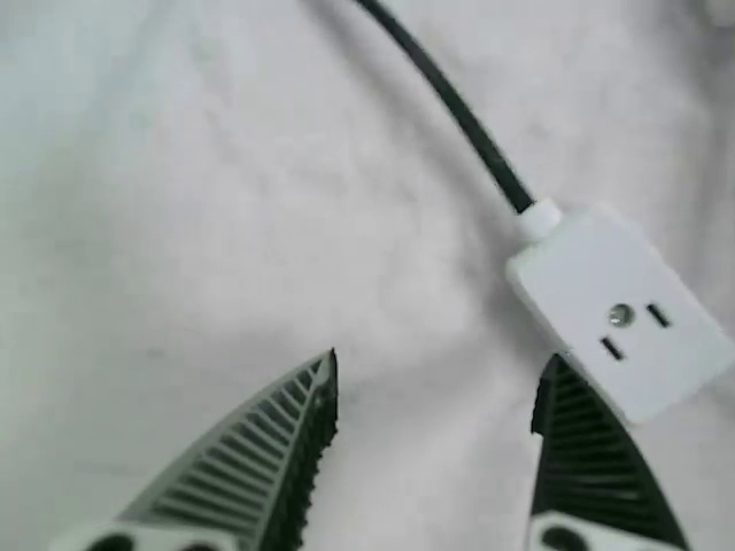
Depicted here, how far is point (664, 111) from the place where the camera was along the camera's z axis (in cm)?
12.6

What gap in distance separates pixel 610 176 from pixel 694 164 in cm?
1.9

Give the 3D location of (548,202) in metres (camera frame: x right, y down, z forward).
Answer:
(0.044, -0.018, 0.126)

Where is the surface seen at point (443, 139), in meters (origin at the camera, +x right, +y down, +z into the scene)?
(0.020, -0.037, 0.137)

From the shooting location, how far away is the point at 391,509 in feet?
0.49

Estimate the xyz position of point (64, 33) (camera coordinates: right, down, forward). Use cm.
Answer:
(-9.2, -7.4, 15.7)

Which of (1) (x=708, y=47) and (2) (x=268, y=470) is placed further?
(1) (x=708, y=47)

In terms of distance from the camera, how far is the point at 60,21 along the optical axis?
15.7 centimetres

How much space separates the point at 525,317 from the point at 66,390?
0.15m

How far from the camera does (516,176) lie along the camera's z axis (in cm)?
12.6

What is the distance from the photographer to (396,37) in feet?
0.43

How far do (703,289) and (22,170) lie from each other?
199 mm

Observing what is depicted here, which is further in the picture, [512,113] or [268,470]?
[512,113]

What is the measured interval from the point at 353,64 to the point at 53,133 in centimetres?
9.7

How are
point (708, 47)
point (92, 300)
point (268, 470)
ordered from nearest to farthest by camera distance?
1. point (268, 470)
2. point (708, 47)
3. point (92, 300)

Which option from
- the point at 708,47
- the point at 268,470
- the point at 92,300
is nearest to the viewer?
the point at 268,470

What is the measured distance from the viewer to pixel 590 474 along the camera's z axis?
8.7cm

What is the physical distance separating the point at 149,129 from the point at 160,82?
0.01m

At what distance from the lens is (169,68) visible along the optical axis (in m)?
0.15

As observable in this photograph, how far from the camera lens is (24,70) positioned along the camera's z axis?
0.16 metres

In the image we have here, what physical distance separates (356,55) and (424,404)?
0.318ft

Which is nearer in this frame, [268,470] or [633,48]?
[268,470]

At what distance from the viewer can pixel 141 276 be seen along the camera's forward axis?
159mm
